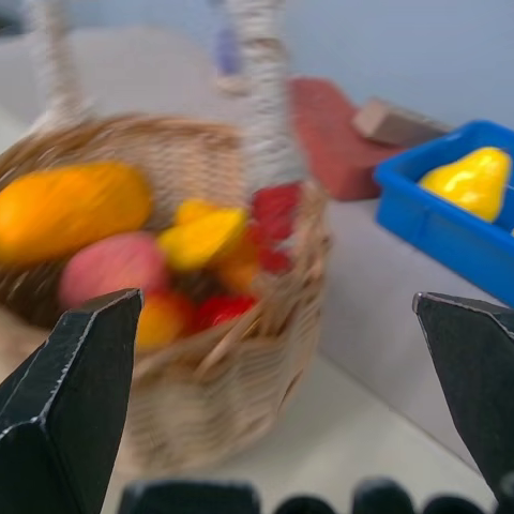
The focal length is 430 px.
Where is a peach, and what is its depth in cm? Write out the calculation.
Pixel: (124, 261)
Opposite edges: (61, 278), (164, 257)
Span in the image = √((164 - 61)² + (278 - 257)²) = 105 px
Physical span ≈ 5.7 cm
Depth = focal length · physical span / span in the image = 430 · 5.7 / 105 = 23.3 cm
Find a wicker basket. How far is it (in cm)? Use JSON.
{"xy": [207, 395], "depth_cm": 15.5}
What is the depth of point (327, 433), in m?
0.243
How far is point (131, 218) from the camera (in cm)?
26.0
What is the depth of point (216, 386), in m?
0.153
